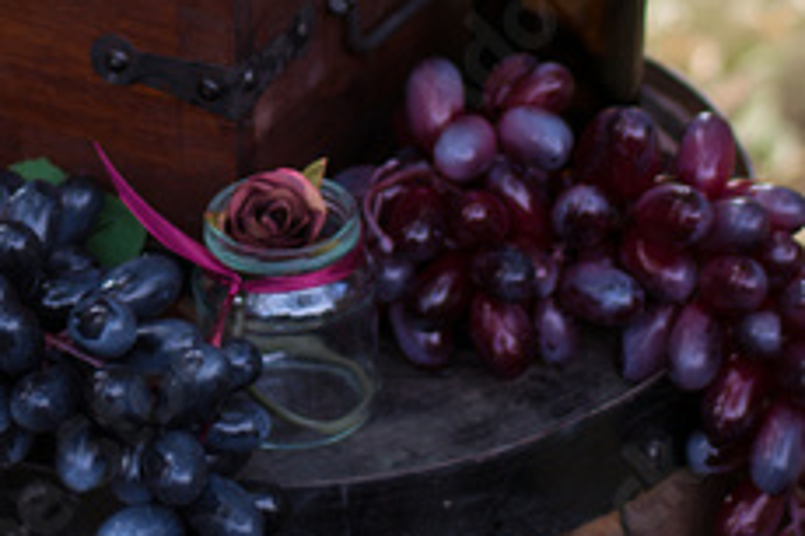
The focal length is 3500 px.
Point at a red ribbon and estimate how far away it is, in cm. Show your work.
Location: (208, 257)
Edges: (96, 148), (337, 282)
Span in the image = √((337 - 96)² + (282 - 148)²) = 276 px
True span ≈ 9.9 cm
Depth = focal length · true span / span in the image = 3500 · 9.9 / 276 = 125.5 cm
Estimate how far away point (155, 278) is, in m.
1.24
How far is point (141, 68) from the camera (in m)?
1.30
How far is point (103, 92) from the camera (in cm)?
131.5
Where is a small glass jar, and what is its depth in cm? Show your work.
Location: (299, 320)
Edges: (236, 183), (334, 439)
Span in the image = √((334 - 236)² + (439 - 183)²) = 274 px
True span ≈ 10.0 cm
Depth = focal length · true span / span in the image = 3500 · 10.0 / 274 = 127.7 cm
